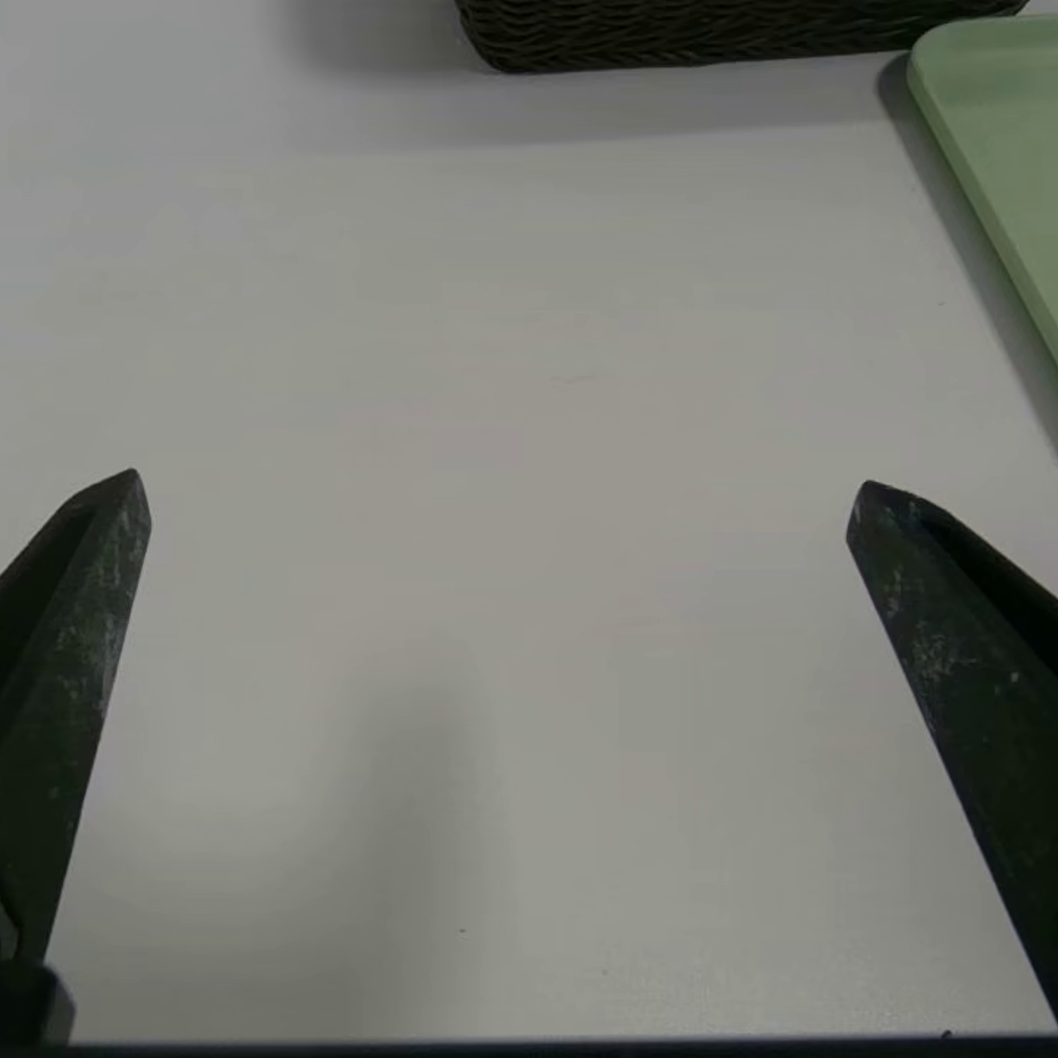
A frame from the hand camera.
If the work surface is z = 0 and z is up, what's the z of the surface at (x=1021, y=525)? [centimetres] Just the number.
0.0
